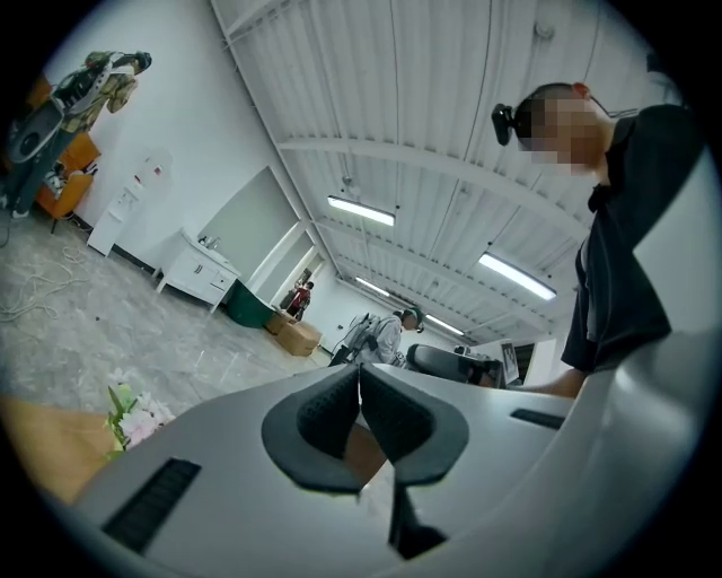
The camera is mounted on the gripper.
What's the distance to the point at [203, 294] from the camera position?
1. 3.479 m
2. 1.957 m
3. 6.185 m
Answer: 2.
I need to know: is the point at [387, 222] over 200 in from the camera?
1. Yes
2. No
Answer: 2.
